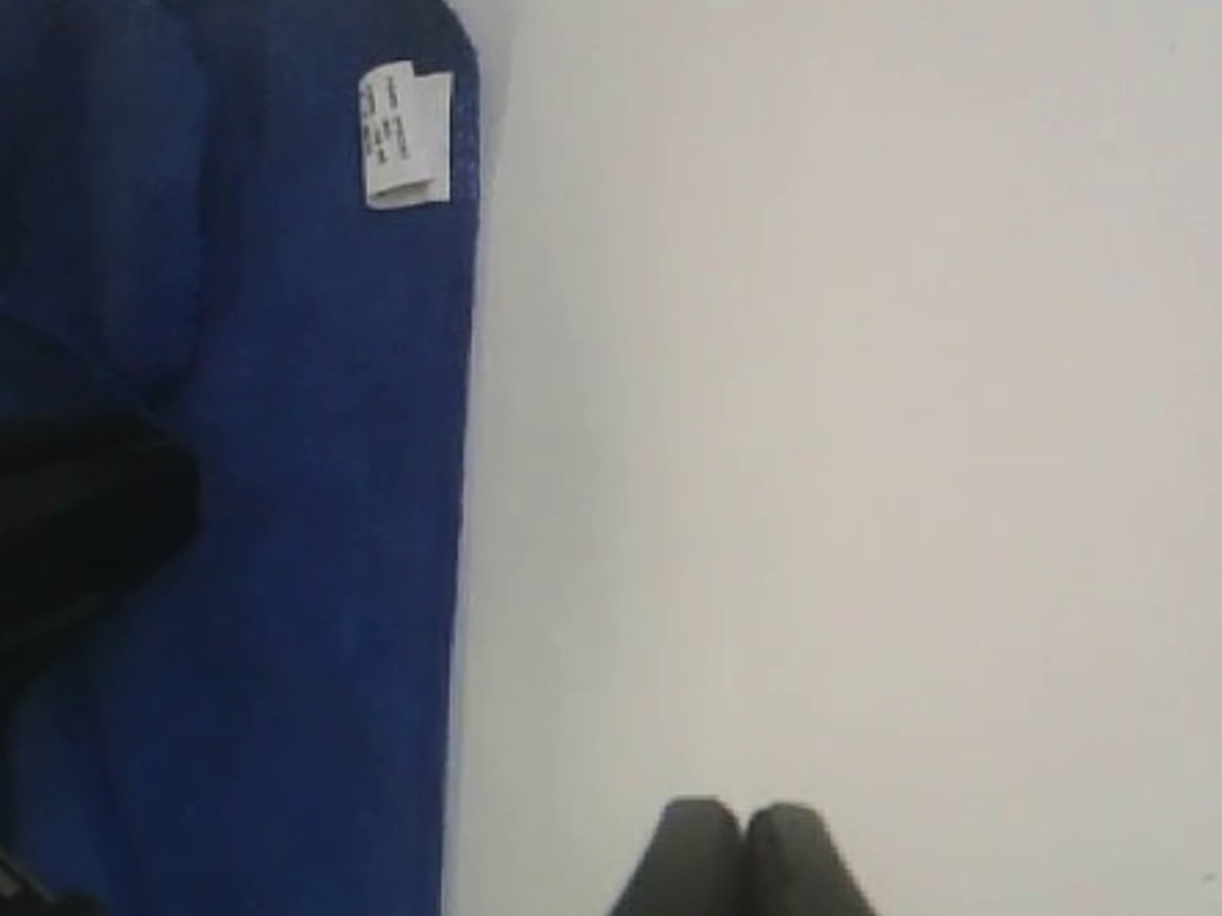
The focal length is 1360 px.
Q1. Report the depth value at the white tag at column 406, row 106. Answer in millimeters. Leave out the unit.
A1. 276

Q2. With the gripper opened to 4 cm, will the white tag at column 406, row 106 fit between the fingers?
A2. Yes.

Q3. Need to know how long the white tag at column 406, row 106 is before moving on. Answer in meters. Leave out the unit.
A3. 0.030

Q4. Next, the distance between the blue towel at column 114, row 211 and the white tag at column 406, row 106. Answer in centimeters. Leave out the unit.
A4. 6.5

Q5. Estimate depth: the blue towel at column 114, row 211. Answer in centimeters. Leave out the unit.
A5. 28.3

